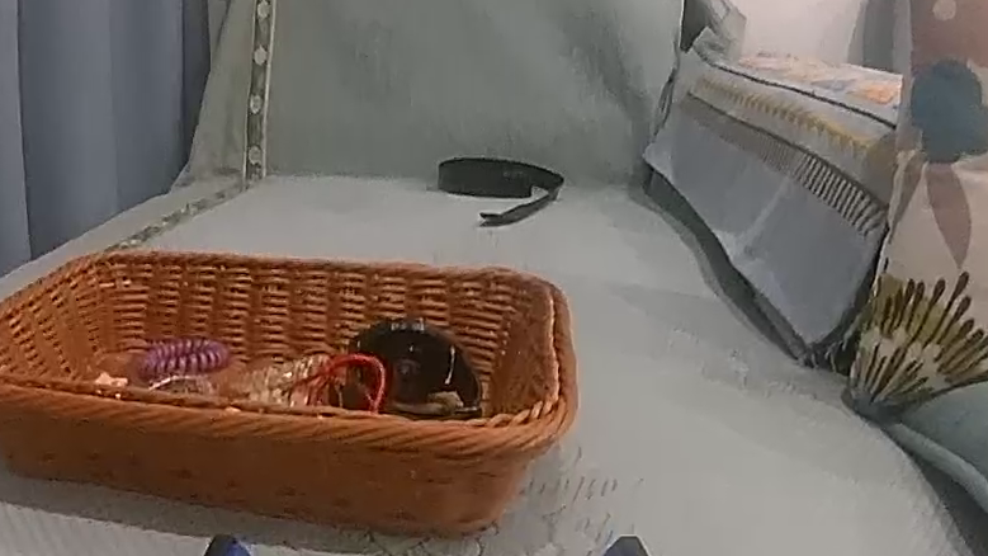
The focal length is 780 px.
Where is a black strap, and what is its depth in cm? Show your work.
Location: (466, 177)
Edge pixels: (444, 191), (557, 191)
Size in pixels = 557 - 444 = 113 px
Real size ≈ 16.6 cm
Depth = focal length * real size / size in pixels = 780 * 16.6 / 113 = 114.6 cm
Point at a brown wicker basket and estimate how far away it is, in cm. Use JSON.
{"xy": [422, 486], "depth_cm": 28.9}
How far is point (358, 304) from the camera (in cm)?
44.0
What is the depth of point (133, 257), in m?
0.452
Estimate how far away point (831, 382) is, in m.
0.509
